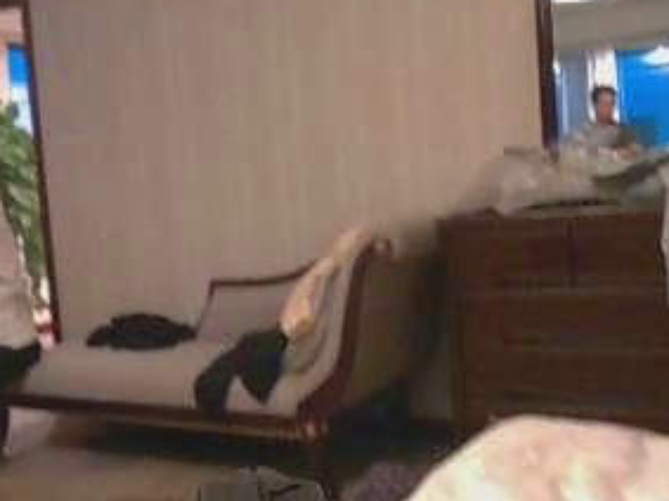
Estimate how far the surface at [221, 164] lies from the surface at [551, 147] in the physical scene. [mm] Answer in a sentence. Taking depth into account, the surface at [551, 147] and the surface at [221, 164] are 1434 mm apart.
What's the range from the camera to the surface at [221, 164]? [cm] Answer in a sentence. The distance from the camera to the surface at [221, 164] is 391.8 cm.
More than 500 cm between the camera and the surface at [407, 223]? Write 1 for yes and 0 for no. 0
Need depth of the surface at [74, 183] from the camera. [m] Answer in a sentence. The surface at [74, 183] lies at roughly 4.296 m from the camera.
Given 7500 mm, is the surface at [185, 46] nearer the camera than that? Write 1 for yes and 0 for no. 1
